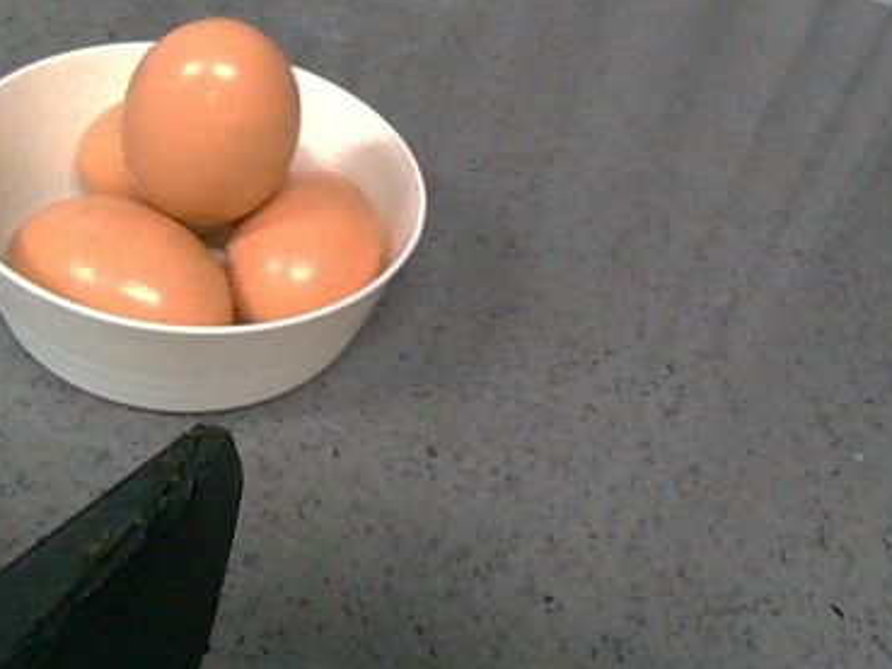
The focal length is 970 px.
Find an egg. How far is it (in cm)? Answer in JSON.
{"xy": [209, 119], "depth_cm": 22.8}
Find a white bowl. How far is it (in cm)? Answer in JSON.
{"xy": [6, 167], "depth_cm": 25.1}
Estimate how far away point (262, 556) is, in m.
0.223
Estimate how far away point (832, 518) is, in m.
0.283
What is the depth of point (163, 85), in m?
0.227
